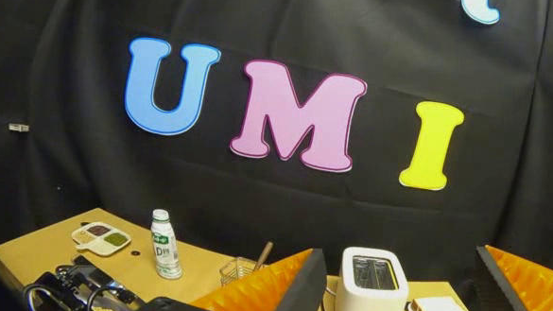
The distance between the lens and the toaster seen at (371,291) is 48.4 cm.
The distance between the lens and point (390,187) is 91.9 cm.
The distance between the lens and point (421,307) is 55.0 cm.
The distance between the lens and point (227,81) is 94.1 cm.
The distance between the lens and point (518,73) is 80.7 cm.
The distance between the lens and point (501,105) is 83.2 cm.
